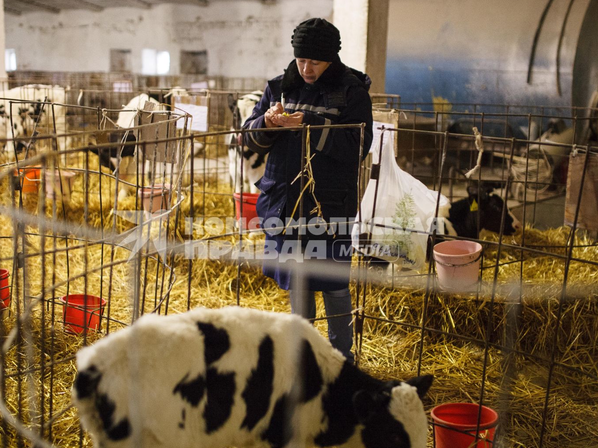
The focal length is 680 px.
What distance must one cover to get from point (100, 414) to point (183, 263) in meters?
3.48

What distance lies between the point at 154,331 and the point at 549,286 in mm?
3315

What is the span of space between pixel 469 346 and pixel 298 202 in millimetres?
1715

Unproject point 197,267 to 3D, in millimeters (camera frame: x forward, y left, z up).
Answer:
(4928, 744, -320)

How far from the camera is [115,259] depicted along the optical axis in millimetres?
4966

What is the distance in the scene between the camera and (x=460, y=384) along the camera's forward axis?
3.55 metres

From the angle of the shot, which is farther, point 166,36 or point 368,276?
point 166,36

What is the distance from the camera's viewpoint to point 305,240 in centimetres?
302

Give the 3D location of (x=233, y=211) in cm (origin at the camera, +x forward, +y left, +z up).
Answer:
(609, 59, 11)

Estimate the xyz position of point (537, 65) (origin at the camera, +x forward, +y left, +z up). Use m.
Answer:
(9.21, -3.18, 2.13)

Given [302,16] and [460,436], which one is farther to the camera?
[302,16]

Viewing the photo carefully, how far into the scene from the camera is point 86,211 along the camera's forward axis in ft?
7.32

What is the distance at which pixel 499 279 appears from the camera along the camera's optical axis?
15.5 feet

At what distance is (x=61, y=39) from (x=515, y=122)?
15.3 metres

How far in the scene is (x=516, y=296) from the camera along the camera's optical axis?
13.0 feet

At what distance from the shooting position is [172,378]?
5.69 feet

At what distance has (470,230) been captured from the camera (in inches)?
204

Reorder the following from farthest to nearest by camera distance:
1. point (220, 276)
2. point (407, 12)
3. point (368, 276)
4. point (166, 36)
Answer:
point (166, 36) > point (407, 12) > point (220, 276) > point (368, 276)

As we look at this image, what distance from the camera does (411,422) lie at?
2108 millimetres

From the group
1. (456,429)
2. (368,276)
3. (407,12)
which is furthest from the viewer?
(407,12)

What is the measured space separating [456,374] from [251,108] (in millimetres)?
4053

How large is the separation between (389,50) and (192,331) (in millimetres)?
9044
